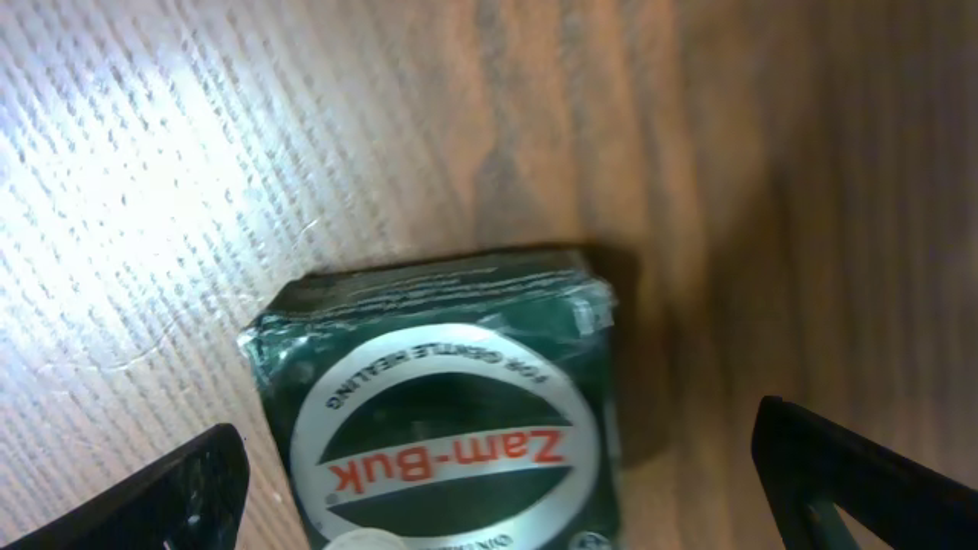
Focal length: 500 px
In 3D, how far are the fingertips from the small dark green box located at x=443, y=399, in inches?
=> 0.6 in
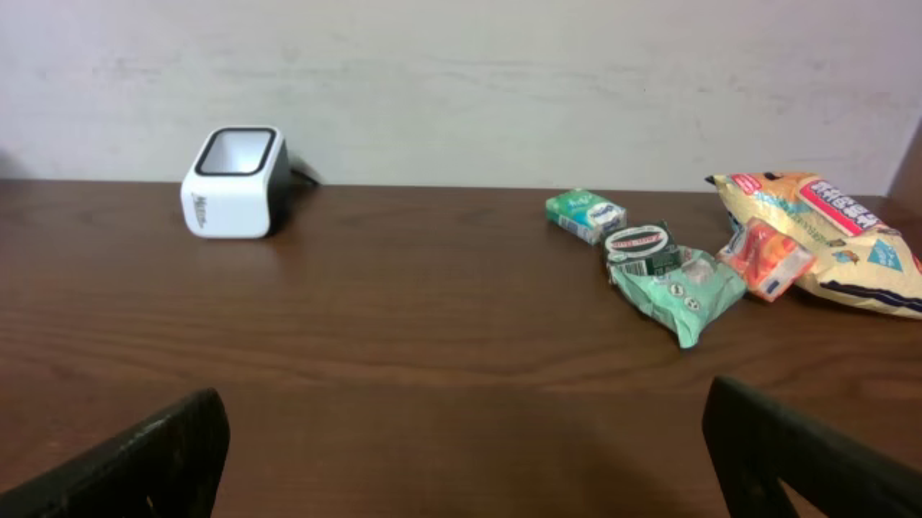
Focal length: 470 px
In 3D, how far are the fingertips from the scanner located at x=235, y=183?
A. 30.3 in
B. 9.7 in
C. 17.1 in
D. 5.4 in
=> C
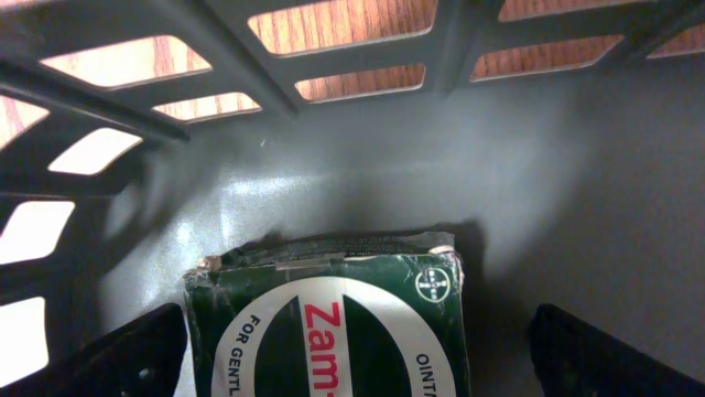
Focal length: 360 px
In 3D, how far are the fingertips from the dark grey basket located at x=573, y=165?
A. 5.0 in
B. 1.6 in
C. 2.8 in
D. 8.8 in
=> C
